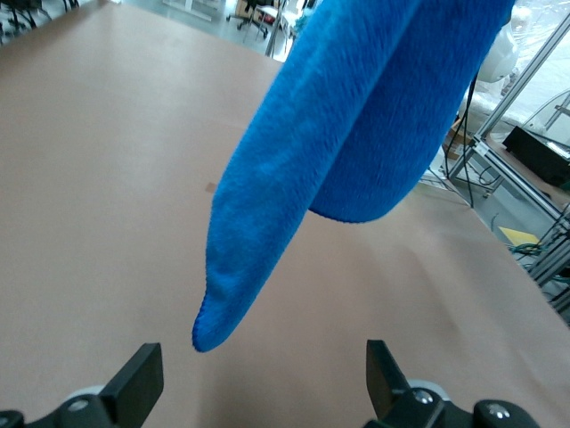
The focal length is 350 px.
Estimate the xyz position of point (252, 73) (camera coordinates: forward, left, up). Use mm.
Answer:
(1256, 129, 526)

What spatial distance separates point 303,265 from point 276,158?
1.329 feet

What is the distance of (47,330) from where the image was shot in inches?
13.24

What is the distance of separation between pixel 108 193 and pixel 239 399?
1.153 feet

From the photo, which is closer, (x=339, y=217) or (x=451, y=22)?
(x=451, y=22)

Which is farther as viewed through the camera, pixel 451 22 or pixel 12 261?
pixel 12 261

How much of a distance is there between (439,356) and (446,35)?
0.470m

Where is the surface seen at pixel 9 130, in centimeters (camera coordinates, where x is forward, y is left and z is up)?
(54.1, 44.0, 13.8)

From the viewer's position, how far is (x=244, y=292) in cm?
16.9

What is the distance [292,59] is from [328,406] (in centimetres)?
36.2

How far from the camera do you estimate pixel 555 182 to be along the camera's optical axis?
1.544 m

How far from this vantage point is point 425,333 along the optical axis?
0.522 m

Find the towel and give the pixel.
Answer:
(356,135)

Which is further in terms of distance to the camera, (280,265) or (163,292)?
(280,265)

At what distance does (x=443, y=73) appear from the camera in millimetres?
157

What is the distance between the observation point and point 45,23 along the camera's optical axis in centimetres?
93.3

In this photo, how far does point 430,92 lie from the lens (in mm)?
162

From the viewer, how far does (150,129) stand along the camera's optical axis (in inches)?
27.45
